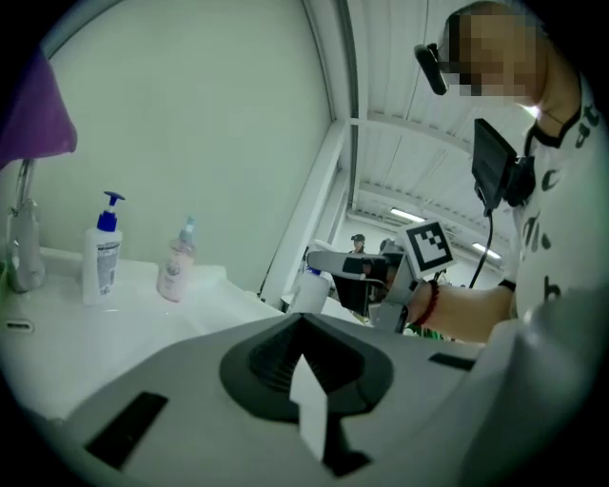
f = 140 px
Query: Along the viewing direction, how far away is the spot at pixel x=383, y=195, in meters? Number only.
Result: 2.73
Query: Please report the distance between the lens and the spot at pixel x=431, y=222. Give it in meters. Number only.
Result: 0.14
Query: Would the spot at pixel x=329, y=227 be more than 1.6 m from the camera in this shot? (Y/N)
Result: Y
Query: What's the depth of the spot at pixel x=288, y=217 in this frame, in meters? Number only.
Result: 1.27
Query: Would you say the spot at pixel x=186, y=178 lies more than 0.2 m from where the camera is? (Y/N)
Result: Y
Query: Estimate the distance between the camera and the spot at pixel x=306, y=166. Give it in meters. Number only.
Result: 1.25
